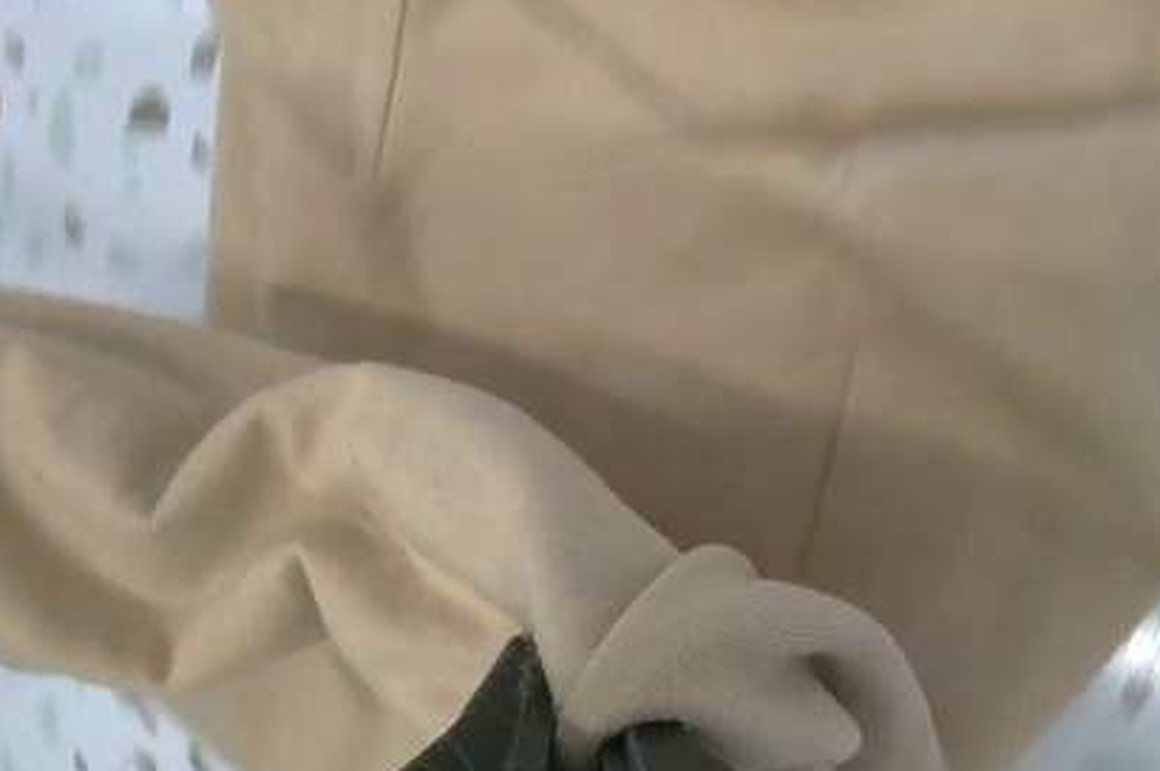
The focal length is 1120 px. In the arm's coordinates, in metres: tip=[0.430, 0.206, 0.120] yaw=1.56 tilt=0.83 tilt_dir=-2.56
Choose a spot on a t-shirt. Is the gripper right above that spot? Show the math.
T-shirt: at (792, 171)
Spot straight below the gripper: (818, 532)
Error right in the image ≈ -0.010 m
Error up in the image ≈ 0.070 m
Image right, in the arm's axes = (cos(yaw), sin(yaw)) = (cos(1.56), sin(1.56)) = (0.011, 1.000)
Image up, in the arm's axes = (-sin(yaw), cos(yaw)) = (-1.000, 0.011)
Move = error right × image right + error up × image up = -0.010 × (0.011, 1.000) + 0.070 × (-1.000, 0.011) = (-0.070, -0.009) m
Goal = tip + move = (0.430, 0.206) + (-0.070, -0.009) = (0.360, 0.197) m
Distance to move = √((-0.070)² + (-0.009)²) = 0.071 m
Lined up (within 0.02 m)? 0.071 ≥ 0.02, so no
